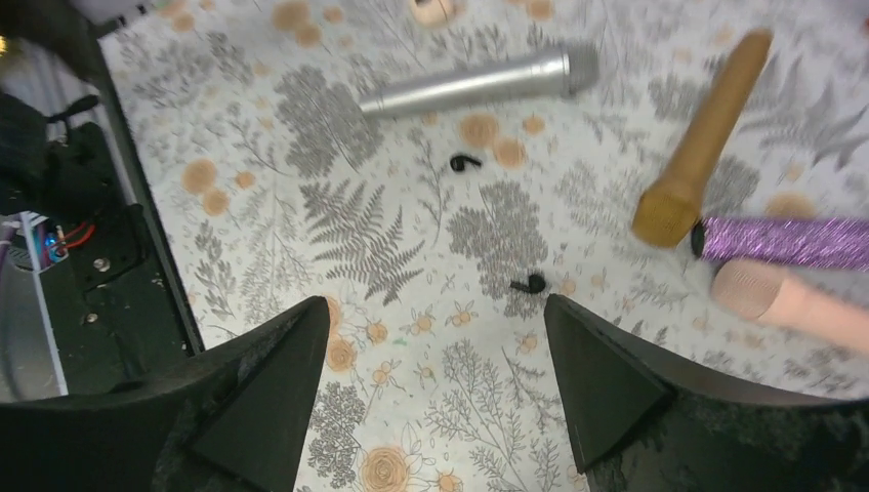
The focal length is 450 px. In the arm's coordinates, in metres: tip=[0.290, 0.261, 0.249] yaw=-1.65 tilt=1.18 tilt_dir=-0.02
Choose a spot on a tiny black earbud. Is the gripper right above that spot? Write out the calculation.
Tiny black earbud: pixel (460, 159)
Going straight down, the gripper lands at: (479, 355)
Error right in the image ≈ -0.012 m
Error up in the image ≈ 0.185 m
Image right, in the arm's axes = (cos(yaw), sin(yaw)) = (cos(-1.65), sin(-1.65)) = (-0.079, -0.997)
Image up, in the arm's axes = (-sin(yaw), cos(yaw)) = (0.997, -0.079)
Move = error right · image right + error up · image up = -0.012 · (-0.079, -0.997) + 0.185 · (0.997, -0.079) = (0.185, -0.003) m
New position = tip + move = (0.290, 0.261) + (0.185, -0.003) = (0.475, 0.258) m
Length of the move = √(0.185² + (-0.003)²) = 0.185 m
Lined up (within 0.02 m)? 0.185 ≥ 0.02, so no
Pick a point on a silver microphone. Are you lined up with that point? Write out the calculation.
Silver microphone: pixel (556, 71)
Going straight down, the gripper lands at: (479, 355)
Error right in the image ≈ 0.081 m
Error up in the image ≈ 0.252 m
Image right, in the arm's axes = (cos(yaw), sin(yaw)) = (cos(-1.65), sin(-1.65)) = (-0.079, -0.997)
Image up, in the arm's axes = (-sin(yaw), cos(yaw)) = (0.997, -0.079)
Move = error right · image right + error up · image up = 0.081 · (-0.079, -0.997) + 0.252 · (0.997, -0.079) = (0.245, -0.101) m
New position = tip + move = (0.290, 0.261) + (0.245, -0.101) = (0.535, 0.160) m
Length of the move = √(0.245² + (-0.101)²) = 0.265 m
Lined up (within 0.02 m)? 0.265 ≥ 0.02, so no
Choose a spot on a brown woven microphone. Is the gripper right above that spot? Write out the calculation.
Brown woven microphone: pixel (668, 207)
Going straight down, the gripper lands at: (479, 355)
Error right in the image ≈ 0.158 m
Error up in the image ≈ 0.111 m
Image right, in the arm's axes = (cos(yaw), sin(yaw)) = (cos(-1.65), sin(-1.65)) = (-0.079, -0.997)
Image up, in the arm's axes = (-sin(yaw), cos(yaw)) = (0.997, -0.079)
Move = error right · image right + error up · image up = 0.158 · (-0.079, -0.997) + 0.111 · (0.997, -0.079) = (0.098, -0.166) m
New position = tip + move = (0.290, 0.261) + (0.098, -0.166) = (0.388, 0.095) m
Length of the move = √(0.098² + (-0.166)²) = 0.193 m
Lined up (within 0.02 m)? 0.193 ≥ 0.02, so no
